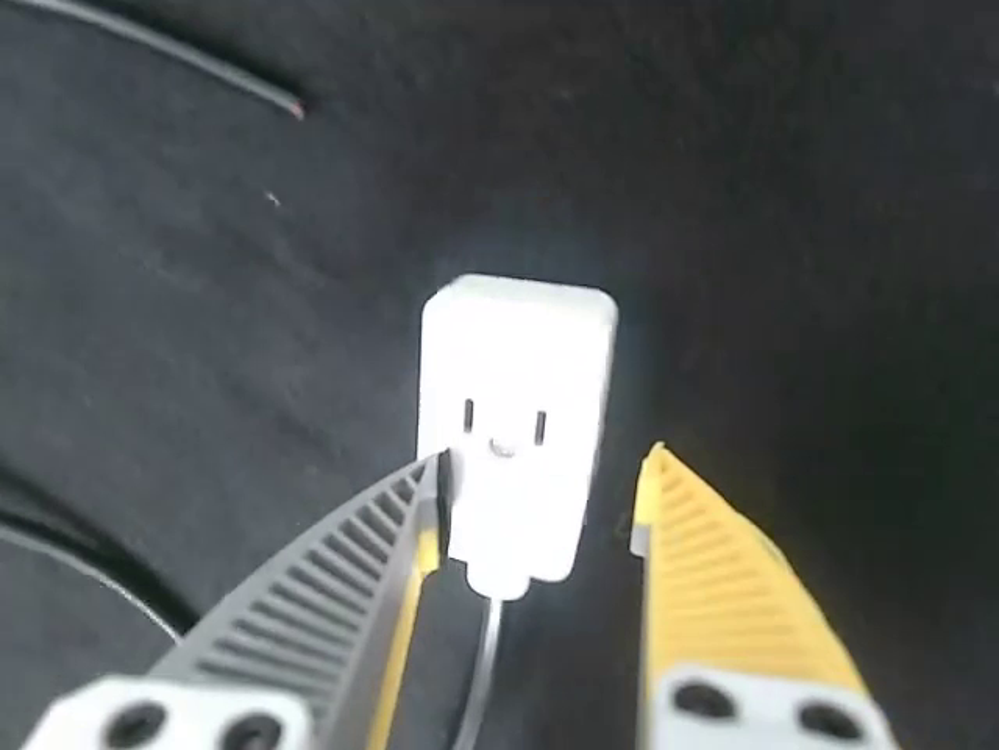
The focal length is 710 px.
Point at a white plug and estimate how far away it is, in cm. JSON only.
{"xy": [515, 352], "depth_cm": 11.4}
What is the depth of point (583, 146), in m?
0.123
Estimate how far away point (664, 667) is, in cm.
8.0
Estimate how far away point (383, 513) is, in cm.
10.9
